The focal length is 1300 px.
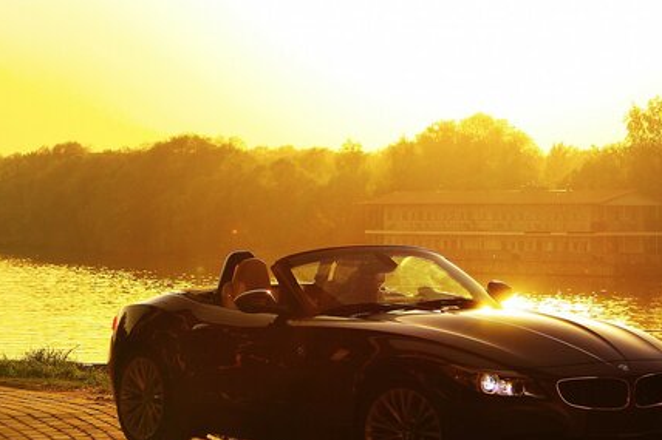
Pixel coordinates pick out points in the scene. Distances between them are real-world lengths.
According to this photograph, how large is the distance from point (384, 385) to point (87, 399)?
628 centimetres

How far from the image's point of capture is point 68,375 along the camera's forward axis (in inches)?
674

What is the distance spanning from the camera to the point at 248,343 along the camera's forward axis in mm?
9215

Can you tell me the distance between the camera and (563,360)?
7.83 meters

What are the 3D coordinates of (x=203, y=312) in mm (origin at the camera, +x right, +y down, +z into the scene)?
(-960, 698, 9784)

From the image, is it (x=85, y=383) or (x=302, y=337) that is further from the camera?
(x=85, y=383)

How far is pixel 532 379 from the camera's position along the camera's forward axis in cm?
768

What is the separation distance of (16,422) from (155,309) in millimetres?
1841

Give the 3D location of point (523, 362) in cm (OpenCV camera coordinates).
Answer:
(115, 85, 775)

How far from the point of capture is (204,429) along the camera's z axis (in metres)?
9.65

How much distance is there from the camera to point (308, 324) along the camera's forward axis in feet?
29.0

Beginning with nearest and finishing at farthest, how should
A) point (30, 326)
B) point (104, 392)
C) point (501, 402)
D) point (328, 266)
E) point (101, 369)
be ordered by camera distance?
1. point (501, 402)
2. point (328, 266)
3. point (104, 392)
4. point (101, 369)
5. point (30, 326)

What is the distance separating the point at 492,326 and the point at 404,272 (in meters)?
1.17

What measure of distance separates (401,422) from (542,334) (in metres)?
1.04

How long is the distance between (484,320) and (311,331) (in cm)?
118

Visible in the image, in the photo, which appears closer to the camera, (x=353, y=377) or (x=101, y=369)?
(x=353, y=377)

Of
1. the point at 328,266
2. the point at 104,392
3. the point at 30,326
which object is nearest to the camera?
the point at 328,266

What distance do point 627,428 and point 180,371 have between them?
358 centimetres

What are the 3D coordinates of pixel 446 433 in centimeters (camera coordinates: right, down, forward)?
(69, 128, 778)

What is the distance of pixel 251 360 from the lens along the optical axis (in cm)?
917

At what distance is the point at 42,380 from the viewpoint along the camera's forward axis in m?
16.0

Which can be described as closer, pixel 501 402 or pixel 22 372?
pixel 501 402

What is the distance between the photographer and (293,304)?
9078 mm
